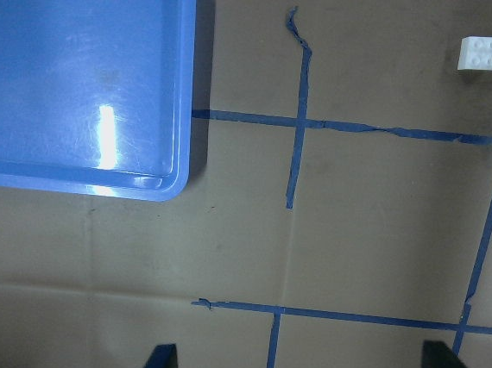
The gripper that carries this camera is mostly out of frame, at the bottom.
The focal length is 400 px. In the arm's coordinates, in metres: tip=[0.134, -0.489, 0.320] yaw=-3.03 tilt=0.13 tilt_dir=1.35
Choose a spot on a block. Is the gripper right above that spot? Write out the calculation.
Block: pixel (479, 51)
Spot straight below the gripper: (290, 197)
Offset right in the image ≈ 0.195 m
Offset up in the image ≈ 0.156 m
Image right, in the arm's axes = (cos(yaw), sin(yaw)) = (cos(-3.03), sin(-3.03)) = (-0.994, -0.111)
Image up, in the arm's axes = (-sin(yaw), cos(yaw)) = (0.111, -0.994)
Move = offset right * image right + offset up * image up = 0.195 * (-0.994, -0.111) + 0.156 * (0.111, -0.994) = (-0.177, -0.177) m
Goal = tip + move = (0.134, -0.489) + (-0.177, -0.177) = (-0.043, -0.666) m
Distance to move = sqrt((-0.177)^2 + (-0.177)^2) = 0.250 m
Lined up (within 0.02 m)? 0.250 >= 0.02, so no
